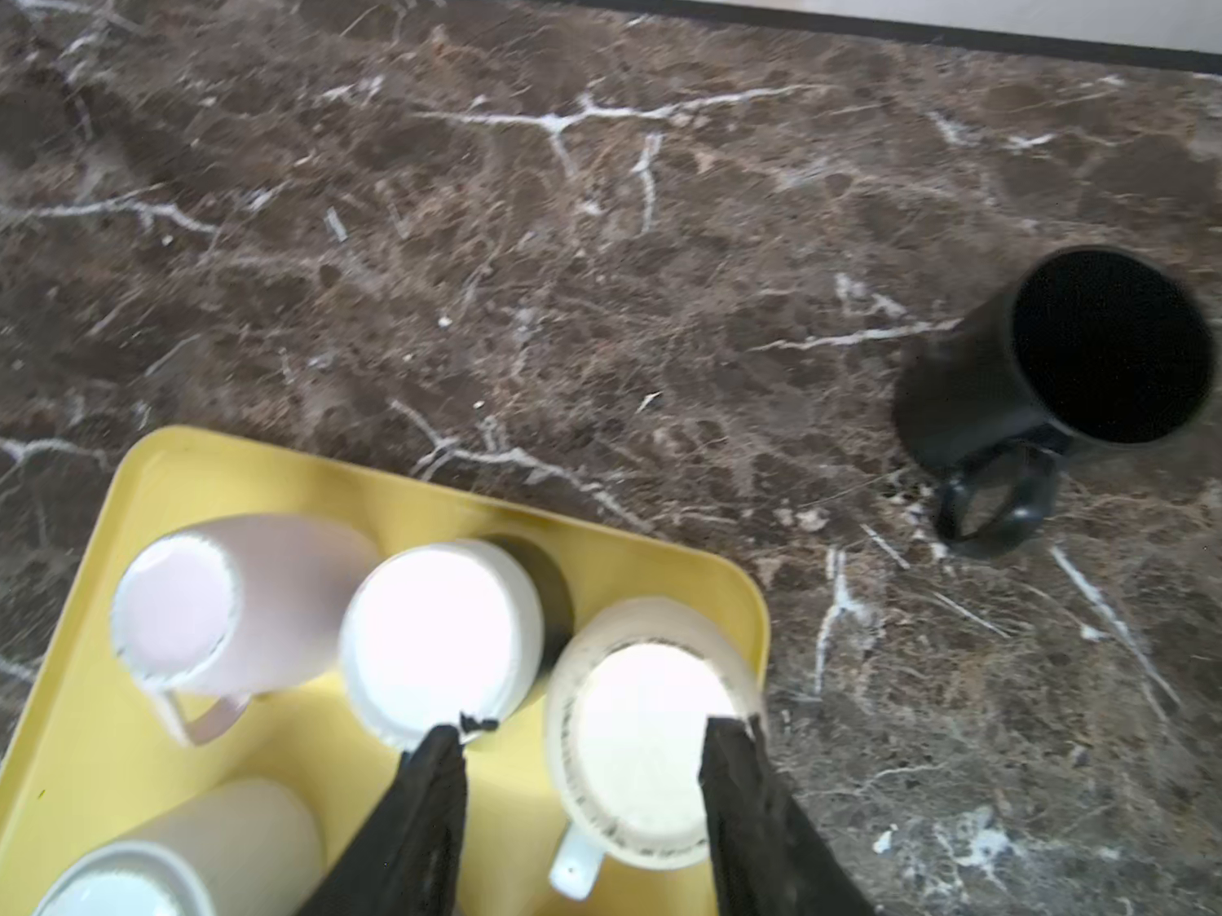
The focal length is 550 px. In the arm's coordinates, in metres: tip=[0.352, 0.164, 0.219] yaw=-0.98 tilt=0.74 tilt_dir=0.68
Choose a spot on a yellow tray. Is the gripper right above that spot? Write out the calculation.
Yellow tray: at (94, 772)
Spot straight below the gripper: (606, 671)
Error right in the image ≈ -0.284 m
Error up in the image ≈ -0.059 m
Image right, in the arm's axes = (cos(yaw), sin(yaw)) = (cos(-0.98), sin(-0.98)) = (0.557, -0.830)
Image up, in the arm's axes = (-sin(yaw), cos(yaw)) = (0.830, 0.557)
Move = error right × image right + error up × image up = -0.284 × (0.557, -0.830) + (-0.059) × (0.830, 0.557) = (-0.207, 0.203) m
Target = tip + move = (0.352, 0.164) + (-0.207, 0.203) = (0.145, 0.367) m
Distance to move = √((-0.207)² + 0.203²) = 0.290 m
Lined up (within 0.02 m)? 0.290 ≥ 0.02, so no
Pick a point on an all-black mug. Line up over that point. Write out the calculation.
All-black mug: at (1078, 367)
Spot straight below the gripper: (606, 671)
Error right in the image ≈ 0.233 m
Error up in the image ≈ 0.124 m
Image right, in the arm's axes = (cos(yaw), sin(yaw)) = (cos(-0.98), sin(-0.98)) = (0.557, -0.830)
Image up, in the arm's axes = (-sin(yaw), cos(yaw)) = (0.830, 0.557)
Move = error right × image right + error up × image up = 0.233 × (0.557, -0.830) + 0.124 × (0.830, 0.557) = (0.233, -0.124) m
Target = tip + move = (0.352, 0.164) + (0.233, -0.124) = (0.585, 0.040) m
Distance to move = √(0.233² + (-0.124)²) = 0.264 m
Lined up before moving (within 0.02 m)? 0.264 ≥ 0.02, so no
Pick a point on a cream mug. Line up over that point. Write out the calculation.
Cream mug: at (236, 595)
Spot straight below the gripper: (606, 671)
Error right in the image ≈ -0.140 m
Error up in the image ≈ 0.026 m
Image right, in the arm's axes = (cos(yaw), sin(yaw)) = (cos(-0.98), sin(-0.98)) = (0.557, -0.830)
Image up, in the arm's axes = (-sin(yaw), cos(yaw)) = (0.830, 0.557)
Move = error right × image right + error up × image up = -0.140 × (0.557, -0.830) + 0.026 × (0.830, 0.557) = (-0.056, 0.131) m
Target = tip + move = (0.352, 0.164) + (-0.056, 0.131) = (0.296, 0.295) m
Distance to move = √((-0.056)² + 0.131²) = 0.142 m
Lined up before moving (within 0.02 m)? 0.142 ≥ 0.02, so no
